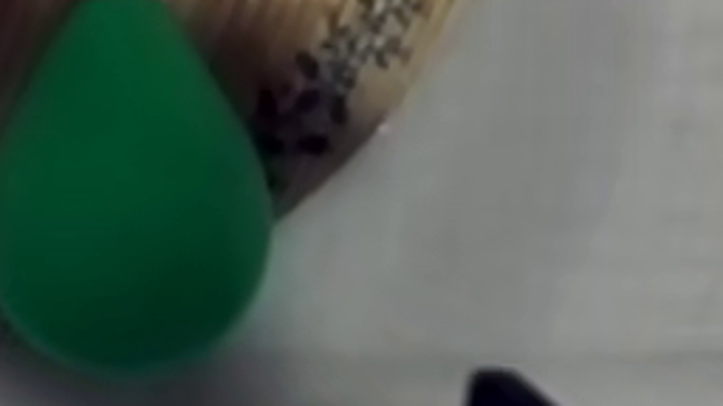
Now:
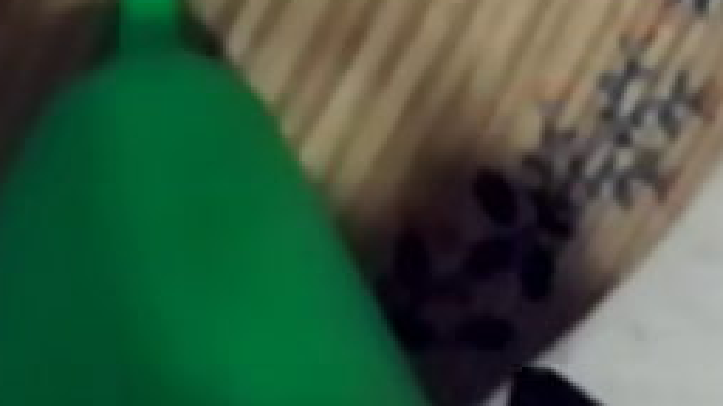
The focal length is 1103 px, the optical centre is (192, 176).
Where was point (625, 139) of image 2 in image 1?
[378, 30]
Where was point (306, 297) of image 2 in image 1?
[177, 65]
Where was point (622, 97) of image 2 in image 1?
[373, 6]
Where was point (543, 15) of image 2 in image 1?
out of view
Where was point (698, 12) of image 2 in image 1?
out of view
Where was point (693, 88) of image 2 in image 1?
out of view
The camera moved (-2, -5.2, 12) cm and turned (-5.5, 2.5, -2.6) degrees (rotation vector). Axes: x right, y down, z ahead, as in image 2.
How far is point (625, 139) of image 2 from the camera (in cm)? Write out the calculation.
Same point in image 1: (378, 30)
Lens distortion: too large to triangulate
Estimated depth ≈ 13.2 cm
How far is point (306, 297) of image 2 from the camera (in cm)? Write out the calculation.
Same point in image 1: (177, 65)
Lens distortion: small
Without the rotation = (177, 65) rotated by (5.5, -2.5, 2.6) degrees = (136, -45)
Disparity in y = -45 − 297 = -342 px
Pixels from centre = -45 − 176 = -221 px
Depth = (focal length × move down − pixels from centre × move ahead) / disparity = (1103 × (-5.2) − (-221) × 12) / (-342) = (-5735.6 − (-2652)) / (-342) = -3083.6 / (-342) = 9.0 cm
